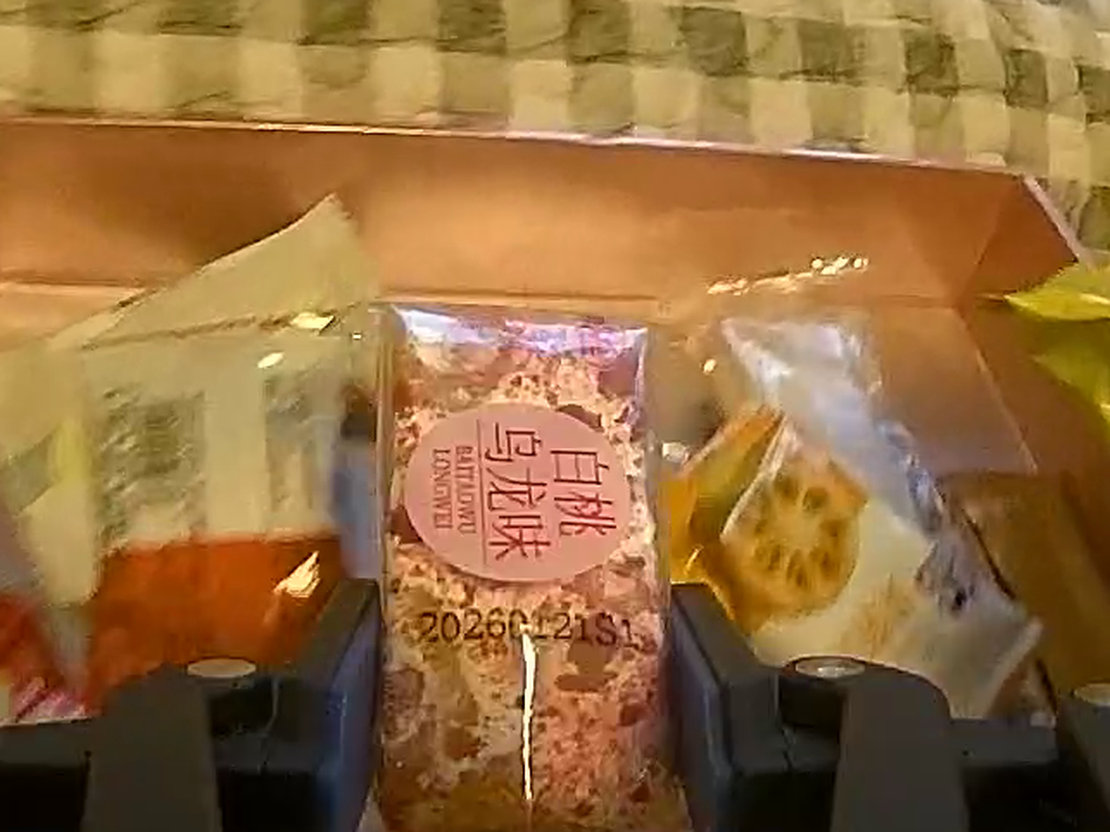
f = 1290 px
[request] Tell me whether the round label needs to go down or up in the image to reach the pink box near (466,163).
[reply] Up
[request] Imagine someone sliding the pink box near (466,163) over to the lotus-root packet. Right or left, in the image?
[reply] Right
[request] Using the lotus-root packet as the baseline, is the round label farther from the camera or closer to it?
[reply] Closer
[request] The lotus-root packet doesn't move. Which direction in the frame, up or down, does the pink box near (466,163) have to travel to reach it?
[reply] Down
[request] Looking at the pink box near (466,163), would the round label have to come closer to the camera or go farther from it to end up there?
[reply] Farther
[request] Based on the photo, is the round label narrow enough to grip with fingers that open to 50 mm? (yes/no)
[reply] Yes
[request] Given that the round label won't move, must the lotus-root packet go left or right to reach it?
[reply] Left
